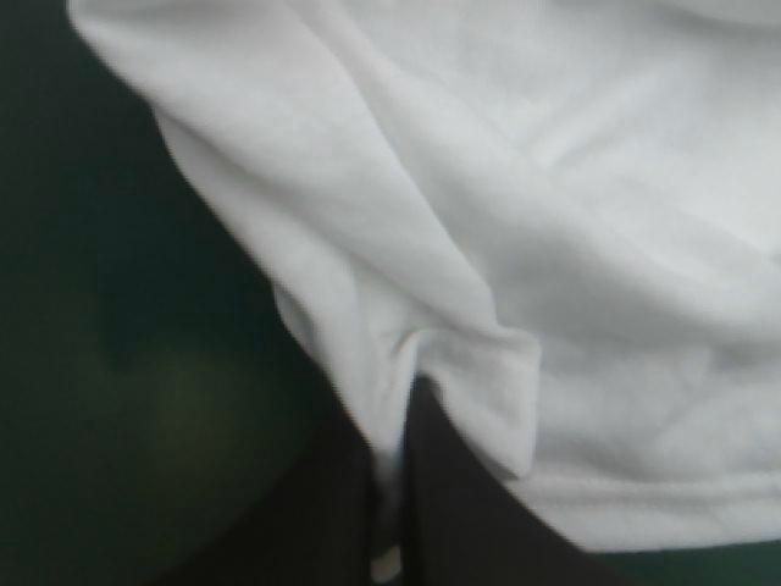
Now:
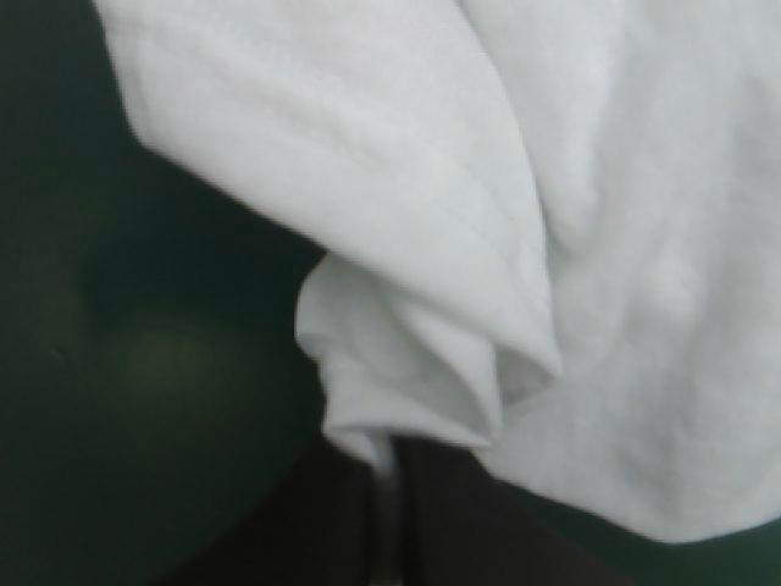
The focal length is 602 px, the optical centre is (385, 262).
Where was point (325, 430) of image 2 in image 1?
on the gripper
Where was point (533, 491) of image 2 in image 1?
out of view
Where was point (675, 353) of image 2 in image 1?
out of view
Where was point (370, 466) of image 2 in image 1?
on the gripper
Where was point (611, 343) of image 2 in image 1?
out of view
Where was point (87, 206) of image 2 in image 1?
out of view
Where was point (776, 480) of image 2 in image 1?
out of view
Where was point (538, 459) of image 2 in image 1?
out of view
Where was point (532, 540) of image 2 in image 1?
on the gripper
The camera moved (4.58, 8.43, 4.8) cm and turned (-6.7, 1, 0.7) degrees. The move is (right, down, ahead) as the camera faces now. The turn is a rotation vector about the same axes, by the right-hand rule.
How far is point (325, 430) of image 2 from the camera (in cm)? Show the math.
Match in image 1: it moves with the camera, so can't triangulate
Depth ≈ 9.4 cm
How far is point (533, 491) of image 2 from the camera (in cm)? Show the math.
Match in image 1: out of view, so can't triangulate
Depth ≈ 12.1 cm
